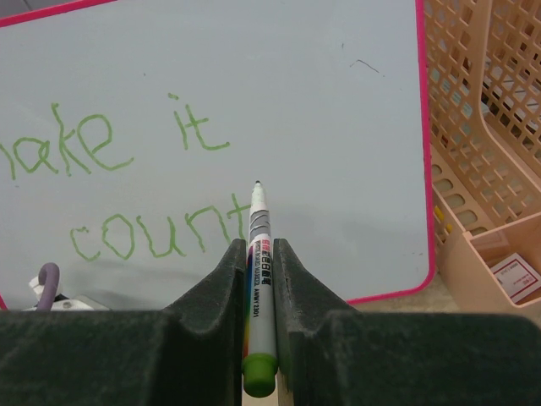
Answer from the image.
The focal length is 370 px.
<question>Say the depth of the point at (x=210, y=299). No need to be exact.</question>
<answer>8 centimetres</answer>
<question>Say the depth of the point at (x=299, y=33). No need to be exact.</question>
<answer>28 centimetres</answer>
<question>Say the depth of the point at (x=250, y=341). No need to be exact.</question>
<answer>9 centimetres</answer>
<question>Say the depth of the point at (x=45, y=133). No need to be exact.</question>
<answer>30 centimetres</answer>
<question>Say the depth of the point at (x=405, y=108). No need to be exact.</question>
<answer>30 centimetres</answer>
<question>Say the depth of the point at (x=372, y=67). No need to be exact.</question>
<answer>29 centimetres</answer>
